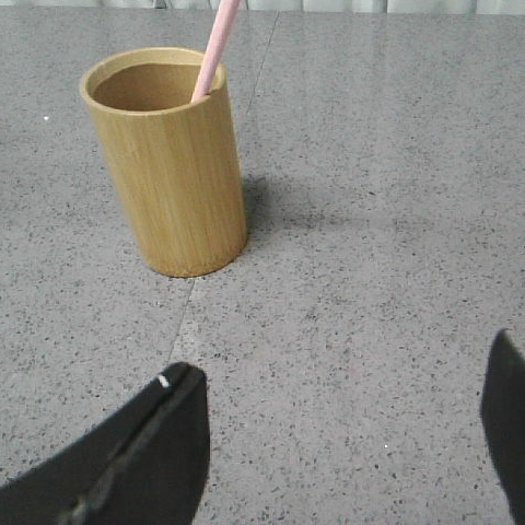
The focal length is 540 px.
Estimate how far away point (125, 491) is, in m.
0.08
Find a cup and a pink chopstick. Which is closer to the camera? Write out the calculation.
Cup: pixel (171, 153), depth ≈ 30.6 cm
Pink chopstick: pixel (223, 30), depth ≈ 27.1 cm
Comparison: 27.1 < 30.6
Closer to the camera: pink chopstick
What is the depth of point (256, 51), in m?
0.62
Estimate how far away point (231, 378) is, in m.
0.32
